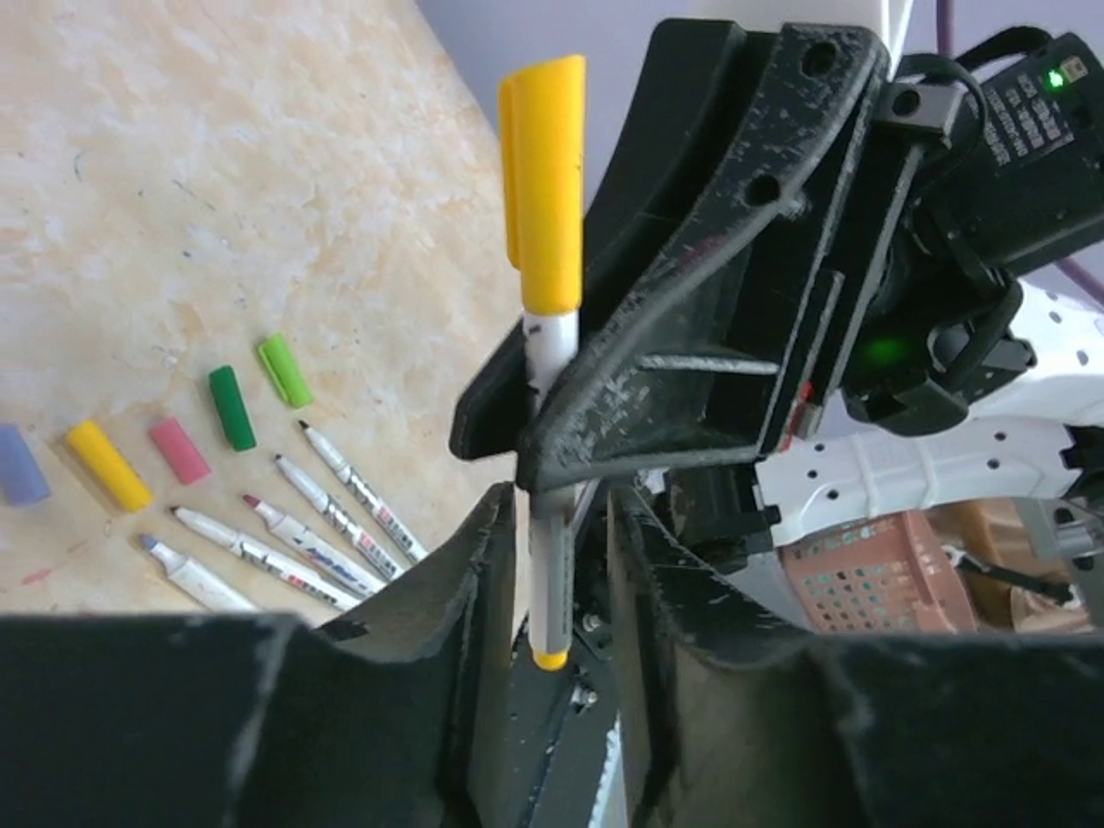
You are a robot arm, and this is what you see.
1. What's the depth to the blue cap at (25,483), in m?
0.251
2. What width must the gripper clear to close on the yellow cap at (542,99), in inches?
0.5
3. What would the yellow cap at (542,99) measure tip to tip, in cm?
4.0
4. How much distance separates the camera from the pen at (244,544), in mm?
313
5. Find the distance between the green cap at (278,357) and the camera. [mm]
364
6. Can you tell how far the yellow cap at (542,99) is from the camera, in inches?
4.0
